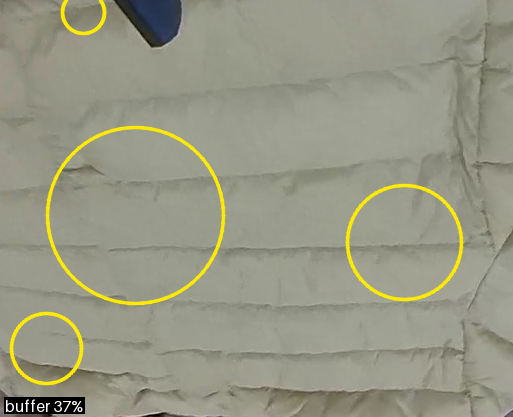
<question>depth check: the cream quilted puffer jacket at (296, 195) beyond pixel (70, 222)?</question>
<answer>Nope</answer>
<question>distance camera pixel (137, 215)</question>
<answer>~23.1 centimeters</answer>
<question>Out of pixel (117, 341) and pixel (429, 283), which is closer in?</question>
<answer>Pixel (429, 283)</answer>
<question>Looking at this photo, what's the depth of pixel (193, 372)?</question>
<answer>~31.4 centimeters</answer>
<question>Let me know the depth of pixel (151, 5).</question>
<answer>~9.8 centimeters</answer>
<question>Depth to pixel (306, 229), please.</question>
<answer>~22.0 centimeters</answer>
